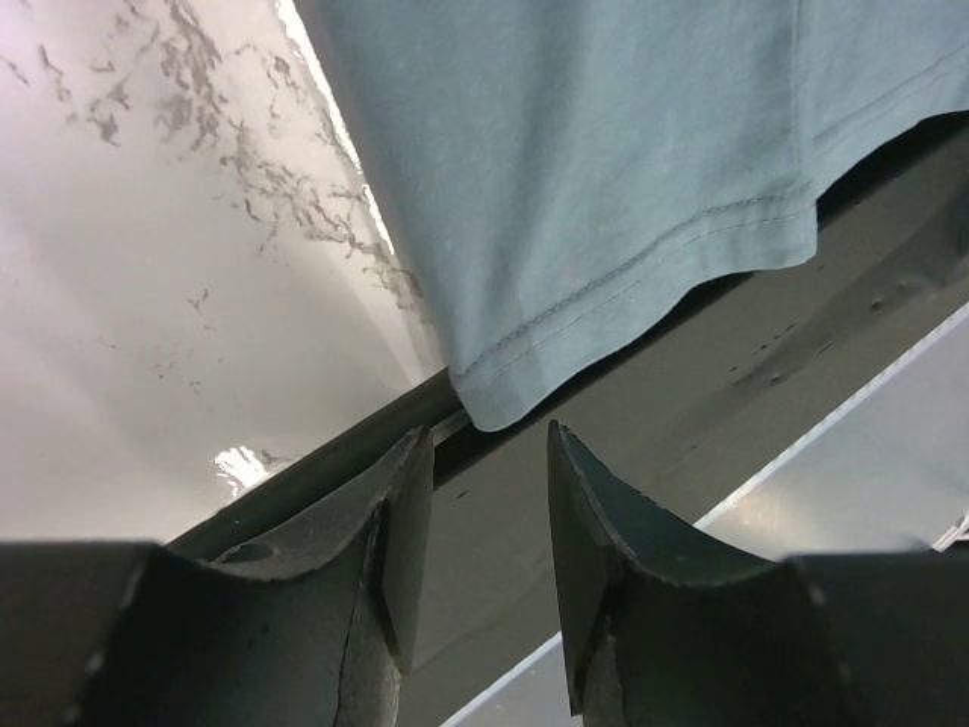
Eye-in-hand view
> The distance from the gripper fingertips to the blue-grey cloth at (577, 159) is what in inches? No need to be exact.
3 inches
